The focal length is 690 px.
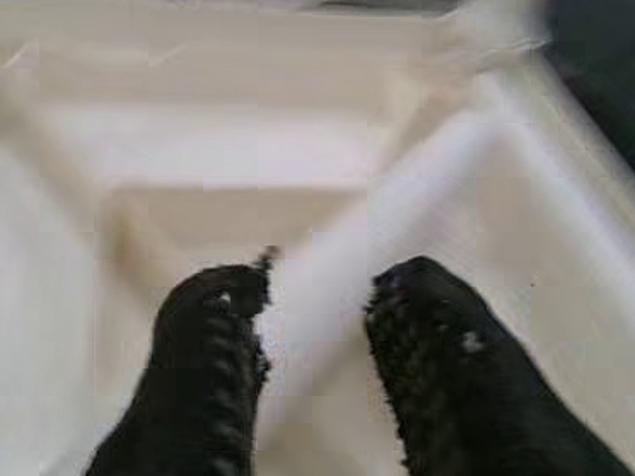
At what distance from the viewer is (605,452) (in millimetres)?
66

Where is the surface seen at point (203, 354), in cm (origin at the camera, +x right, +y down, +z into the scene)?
(-1.2, 1.2, 7.0)

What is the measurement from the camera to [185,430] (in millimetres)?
61

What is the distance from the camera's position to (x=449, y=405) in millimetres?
71

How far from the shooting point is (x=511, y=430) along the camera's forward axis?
0.213 ft

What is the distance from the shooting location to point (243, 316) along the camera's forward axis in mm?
84

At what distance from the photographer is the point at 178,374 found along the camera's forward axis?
0.066m

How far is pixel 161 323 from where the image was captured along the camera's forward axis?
3.14 inches

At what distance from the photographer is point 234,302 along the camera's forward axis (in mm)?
85

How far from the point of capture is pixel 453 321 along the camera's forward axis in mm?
80

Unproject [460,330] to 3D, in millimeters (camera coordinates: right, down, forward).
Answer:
(16, 10, 78)

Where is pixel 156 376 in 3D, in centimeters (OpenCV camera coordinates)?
(-1.6, 1.4, 6.8)
